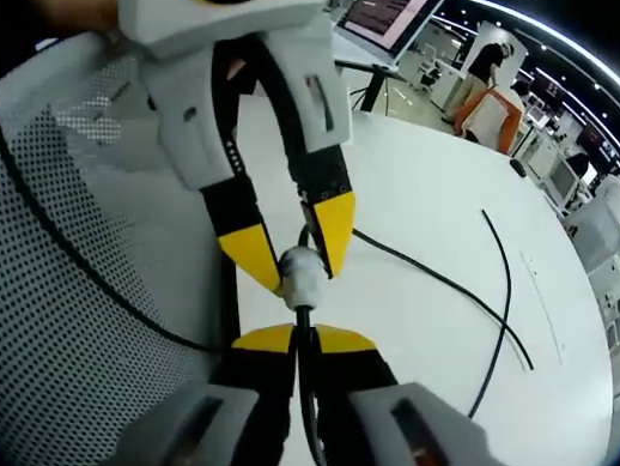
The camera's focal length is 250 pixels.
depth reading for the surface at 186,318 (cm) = 21
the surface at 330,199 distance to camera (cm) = 11
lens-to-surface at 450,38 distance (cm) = 357
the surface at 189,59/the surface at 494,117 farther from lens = surface at 494,117
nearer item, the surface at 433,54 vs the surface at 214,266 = surface at 214,266
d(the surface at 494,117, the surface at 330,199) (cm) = 265
